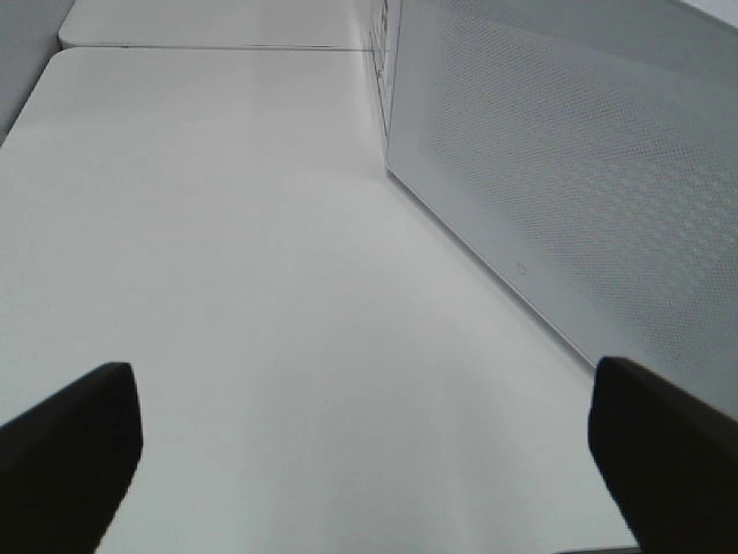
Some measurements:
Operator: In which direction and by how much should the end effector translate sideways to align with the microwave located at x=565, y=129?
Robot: 12.2 cm to the right, roughly.
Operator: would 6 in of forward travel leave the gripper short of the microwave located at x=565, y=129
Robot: Yes.
